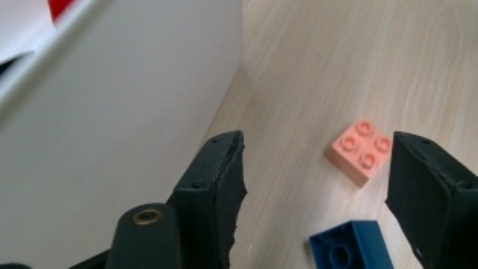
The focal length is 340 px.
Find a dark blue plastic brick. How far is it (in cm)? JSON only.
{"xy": [350, 251], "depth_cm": 18.2}
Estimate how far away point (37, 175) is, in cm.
7.3
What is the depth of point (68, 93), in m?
0.084
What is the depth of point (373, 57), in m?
0.273
